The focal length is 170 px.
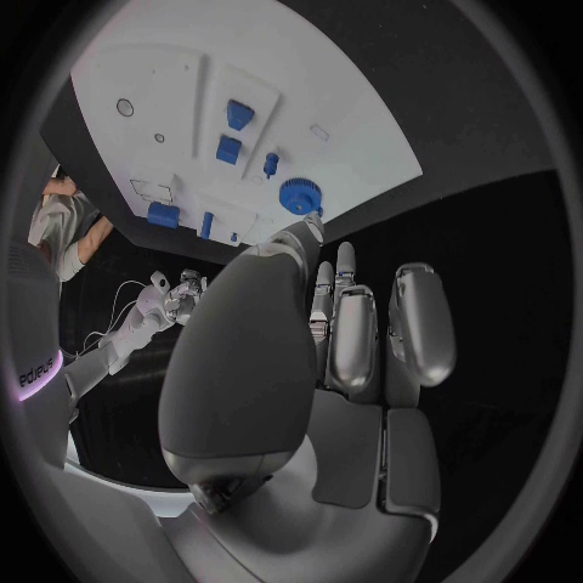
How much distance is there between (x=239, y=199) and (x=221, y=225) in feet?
0.260

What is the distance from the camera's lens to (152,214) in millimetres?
227

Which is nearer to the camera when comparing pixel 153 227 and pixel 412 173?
pixel 412 173

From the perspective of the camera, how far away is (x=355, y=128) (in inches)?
4.56

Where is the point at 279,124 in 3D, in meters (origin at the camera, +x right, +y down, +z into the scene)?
(-0.012, -0.127, 0.124)

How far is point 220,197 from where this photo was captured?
0.776ft

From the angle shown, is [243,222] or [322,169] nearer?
[322,169]

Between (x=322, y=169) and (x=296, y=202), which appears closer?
(x=322, y=169)

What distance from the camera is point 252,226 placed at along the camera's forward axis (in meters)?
0.327

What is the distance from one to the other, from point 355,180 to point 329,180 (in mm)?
33

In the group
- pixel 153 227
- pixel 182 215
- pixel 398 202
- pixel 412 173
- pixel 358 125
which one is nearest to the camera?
pixel 358 125

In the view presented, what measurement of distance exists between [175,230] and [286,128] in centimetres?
39.4

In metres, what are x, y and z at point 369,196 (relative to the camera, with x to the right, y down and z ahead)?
(0.107, -0.107, 0.198)

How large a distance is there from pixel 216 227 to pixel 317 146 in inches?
9.67

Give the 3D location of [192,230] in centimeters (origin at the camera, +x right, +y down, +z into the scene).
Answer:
(-25.9, -12.9, 36.8)

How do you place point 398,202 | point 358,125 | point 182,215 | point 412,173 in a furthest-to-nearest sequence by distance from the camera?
1. point 182,215
2. point 398,202
3. point 412,173
4. point 358,125

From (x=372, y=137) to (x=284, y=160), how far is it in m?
0.098

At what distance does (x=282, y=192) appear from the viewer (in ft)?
0.672

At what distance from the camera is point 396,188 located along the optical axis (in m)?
0.179

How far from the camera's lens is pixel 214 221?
283 millimetres

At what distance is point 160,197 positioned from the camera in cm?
19.9

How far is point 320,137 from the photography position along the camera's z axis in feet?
0.440

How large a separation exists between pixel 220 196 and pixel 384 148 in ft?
0.773
